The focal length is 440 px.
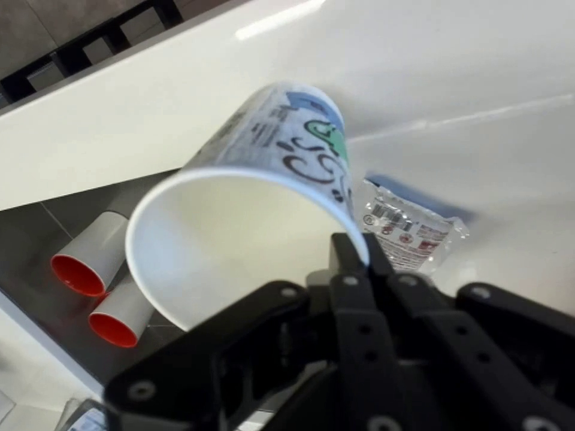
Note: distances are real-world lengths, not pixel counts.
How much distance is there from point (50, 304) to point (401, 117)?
2.245ft

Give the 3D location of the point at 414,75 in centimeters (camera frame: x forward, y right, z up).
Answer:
(22.8, 6.5, 7.2)

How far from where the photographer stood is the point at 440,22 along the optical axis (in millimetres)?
208

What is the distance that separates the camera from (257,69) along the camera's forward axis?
253 mm

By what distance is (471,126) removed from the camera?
0.237 metres

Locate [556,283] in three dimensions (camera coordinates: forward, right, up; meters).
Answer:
(0.287, 0.171, -0.043)

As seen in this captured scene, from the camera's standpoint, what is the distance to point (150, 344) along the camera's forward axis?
0.849 metres

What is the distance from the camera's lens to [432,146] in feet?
0.822

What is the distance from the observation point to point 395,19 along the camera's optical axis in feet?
0.700

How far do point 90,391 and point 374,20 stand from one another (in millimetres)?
784

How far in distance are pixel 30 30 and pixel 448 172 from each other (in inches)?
57.20

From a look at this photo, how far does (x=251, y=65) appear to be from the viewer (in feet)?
0.828

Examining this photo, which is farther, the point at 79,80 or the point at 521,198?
the point at 79,80

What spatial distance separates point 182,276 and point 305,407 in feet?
0.443

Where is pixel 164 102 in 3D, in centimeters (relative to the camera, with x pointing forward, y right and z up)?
(29.0, -8.2, 7.5)

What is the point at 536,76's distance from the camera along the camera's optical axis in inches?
8.31

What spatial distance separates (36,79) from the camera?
1.617ft

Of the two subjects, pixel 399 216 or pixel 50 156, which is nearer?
pixel 399 216

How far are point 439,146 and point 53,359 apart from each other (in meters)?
0.721

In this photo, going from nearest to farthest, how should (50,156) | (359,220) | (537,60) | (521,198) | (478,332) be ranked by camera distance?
(478,332) < (537,60) < (521,198) < (359,220) < (50,156)

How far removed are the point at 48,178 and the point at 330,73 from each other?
0.284m

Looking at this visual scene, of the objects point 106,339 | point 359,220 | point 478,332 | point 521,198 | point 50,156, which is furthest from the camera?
point 106,339

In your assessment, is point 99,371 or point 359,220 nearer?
point 359,220
